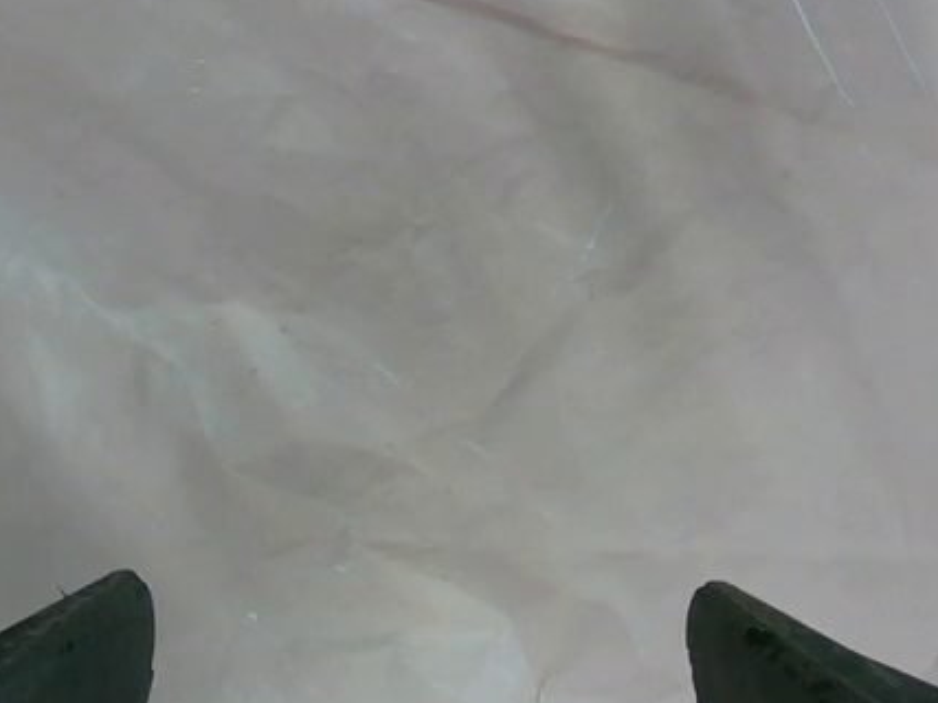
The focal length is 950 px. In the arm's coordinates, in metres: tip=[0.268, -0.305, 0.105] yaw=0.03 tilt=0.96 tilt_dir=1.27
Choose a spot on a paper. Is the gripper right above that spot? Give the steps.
Paper: pixel (442, 299)
Spot straight below the gripper: (267, 562)
Error right in the picture ≈ 0.045 m
Error up in the picture ≈ 0.067 m
Picture right, in the arm's axes = (cos(yaw), sin(yaw)) = (cos(0.03), sin(0.03)) = (1.000, 0.030)
Picture up, in the arm's axes = (-sin(yaw), cos(yaw)) = (-0.030, 1.000)
Move = error right × picture right + error up × picture up = 0.045 × (1.000, 0.030) + 0.067 × (-0.030, 1.000) = (0.043, 0.068) m
Goal = tip + move = (0.268, -0.305) + (0.043, 0.068) = (0.311, -0.237) m
Distance to move = √(0.043² + 0.068²) = 0.080 m
Lined up (within 0.02 m)? 0.080 ≥ 0.02, so no
